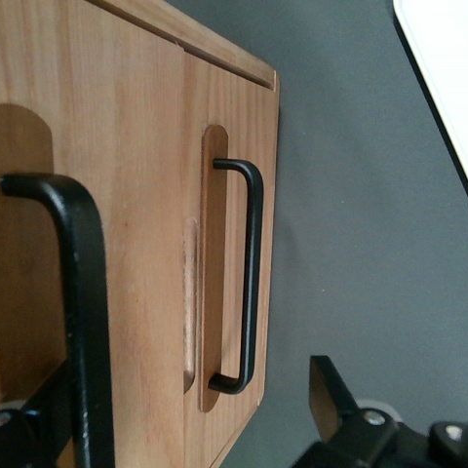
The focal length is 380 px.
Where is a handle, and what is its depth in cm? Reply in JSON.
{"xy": [67, 200], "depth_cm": 10.9}
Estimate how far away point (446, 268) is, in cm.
31.3
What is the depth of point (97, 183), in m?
0.158
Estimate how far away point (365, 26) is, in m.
0.308
